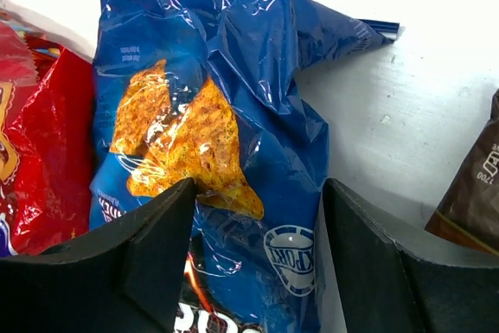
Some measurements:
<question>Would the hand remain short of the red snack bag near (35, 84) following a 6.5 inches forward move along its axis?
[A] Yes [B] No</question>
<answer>B</answer>
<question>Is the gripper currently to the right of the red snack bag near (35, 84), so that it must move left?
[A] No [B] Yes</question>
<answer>B</answer>
